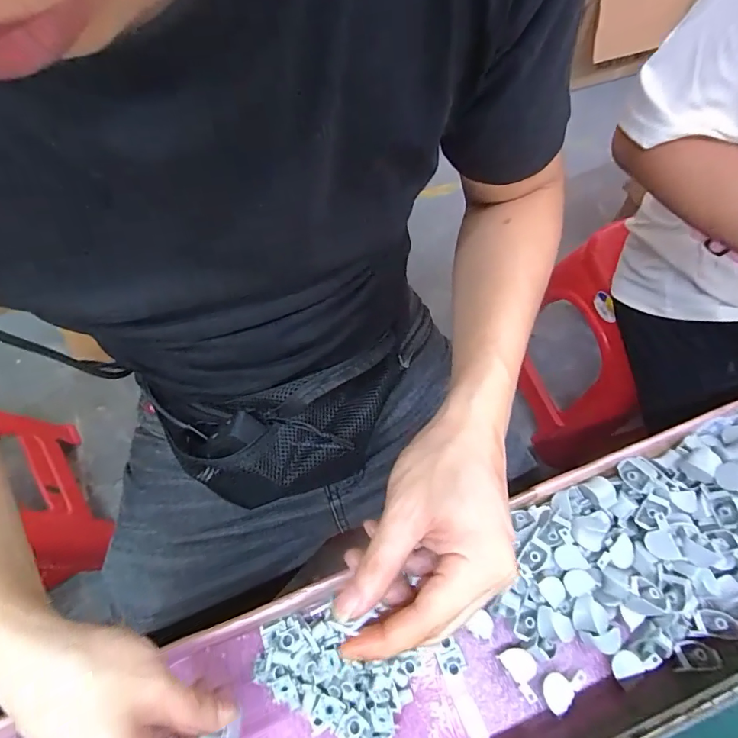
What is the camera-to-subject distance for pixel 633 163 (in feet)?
1.521

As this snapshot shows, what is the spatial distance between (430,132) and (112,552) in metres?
0.498

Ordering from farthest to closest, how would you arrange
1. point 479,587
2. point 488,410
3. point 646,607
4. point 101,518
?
point 101,518, point 646,607, point 488,410, point 479,587

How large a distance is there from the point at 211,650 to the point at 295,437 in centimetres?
18.4

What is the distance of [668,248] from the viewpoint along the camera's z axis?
0.551m

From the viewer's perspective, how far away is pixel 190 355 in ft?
1.081

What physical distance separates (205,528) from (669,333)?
609mm

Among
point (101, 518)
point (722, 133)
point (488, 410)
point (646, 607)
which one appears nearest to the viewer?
point (488, 410)

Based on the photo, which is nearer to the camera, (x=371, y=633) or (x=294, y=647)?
(x=371, y=633)

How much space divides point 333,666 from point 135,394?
104.7 cm

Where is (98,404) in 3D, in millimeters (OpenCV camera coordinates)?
(-714, 93, 1173)

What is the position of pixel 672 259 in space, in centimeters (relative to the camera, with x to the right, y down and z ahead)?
(37.4, -13.5, 54.3)

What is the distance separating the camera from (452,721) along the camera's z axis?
0.335 metres

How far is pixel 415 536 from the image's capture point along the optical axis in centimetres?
23.5

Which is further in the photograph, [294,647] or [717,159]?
[717,159]

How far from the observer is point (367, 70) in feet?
0.632

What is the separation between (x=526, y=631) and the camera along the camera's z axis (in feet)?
1.138

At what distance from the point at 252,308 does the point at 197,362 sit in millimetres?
70

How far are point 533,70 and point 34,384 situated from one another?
4.245 feet

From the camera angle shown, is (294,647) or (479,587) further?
(294,647)

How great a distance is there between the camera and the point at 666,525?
35.0 centimetres

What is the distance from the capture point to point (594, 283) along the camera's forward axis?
0.760 metres

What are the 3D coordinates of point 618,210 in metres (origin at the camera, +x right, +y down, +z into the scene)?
(0.614, -0.391, 1.086)
